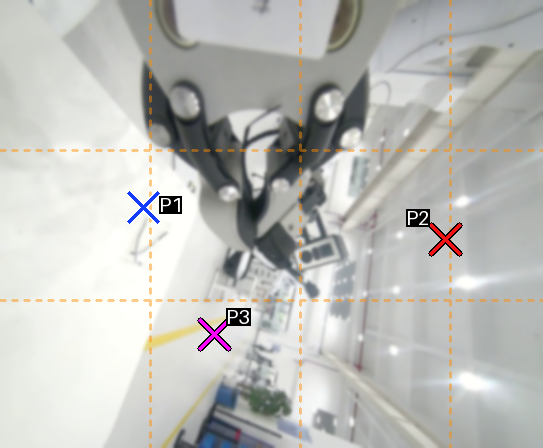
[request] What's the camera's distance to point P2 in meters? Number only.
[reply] 4.34
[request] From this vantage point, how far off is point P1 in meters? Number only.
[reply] 0.34
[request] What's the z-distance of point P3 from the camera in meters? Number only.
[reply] 3.45
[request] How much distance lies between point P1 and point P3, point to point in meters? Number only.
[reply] 3.64
